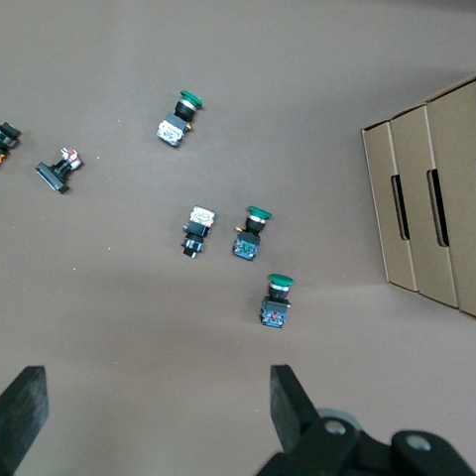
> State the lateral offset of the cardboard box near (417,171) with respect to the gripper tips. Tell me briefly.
Estimate: 29.1 centimetres right.
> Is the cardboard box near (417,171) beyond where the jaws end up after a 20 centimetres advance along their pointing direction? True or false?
True.
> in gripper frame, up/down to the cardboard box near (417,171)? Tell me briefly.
About 10.7 centimetres up.
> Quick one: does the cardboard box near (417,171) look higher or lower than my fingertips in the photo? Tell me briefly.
The cardboard box near (417,171) is higher in the photo.
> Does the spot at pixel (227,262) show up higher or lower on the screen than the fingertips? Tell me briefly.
In the picture, the spot at pixel (227,262) appears higher than the fingertips.
